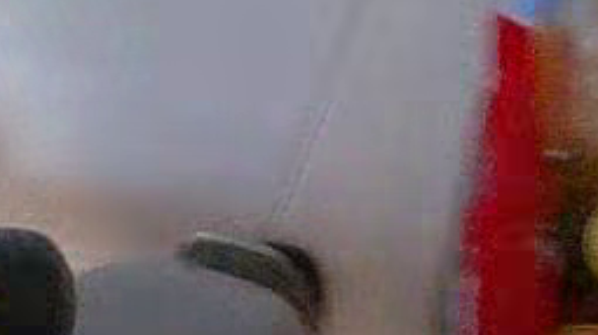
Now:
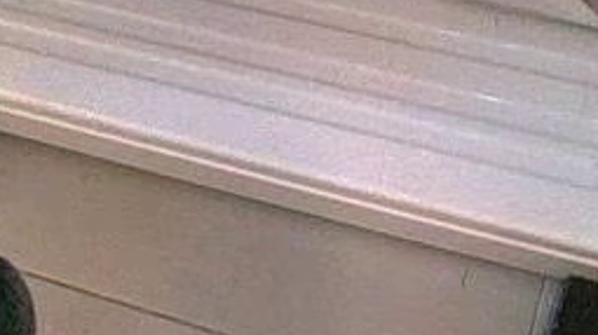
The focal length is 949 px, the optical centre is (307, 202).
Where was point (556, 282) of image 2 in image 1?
out of view
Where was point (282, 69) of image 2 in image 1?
out of view
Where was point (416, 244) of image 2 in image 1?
out of view
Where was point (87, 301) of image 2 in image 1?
out of view
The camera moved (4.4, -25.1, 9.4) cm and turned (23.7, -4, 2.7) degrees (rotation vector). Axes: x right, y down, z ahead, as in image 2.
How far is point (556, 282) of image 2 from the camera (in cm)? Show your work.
Same point in image 1: out of view, so can't triangulate
Depth by eye ≈ 54.9 cm
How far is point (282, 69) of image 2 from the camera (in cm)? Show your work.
Same point in image 1: out of view, so can't triangulate
Depth by eye ≈ 52.1 cm
